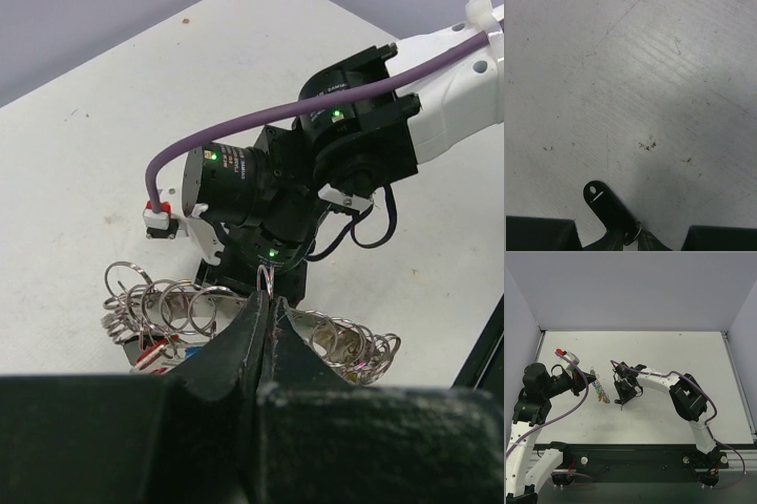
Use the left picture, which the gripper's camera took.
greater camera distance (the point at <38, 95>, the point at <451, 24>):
the point at <451, 24>
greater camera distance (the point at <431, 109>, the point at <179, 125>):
the point at <179, 125>
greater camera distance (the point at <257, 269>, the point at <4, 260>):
the point at <4, 260>
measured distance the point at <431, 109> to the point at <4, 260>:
18.8 inches
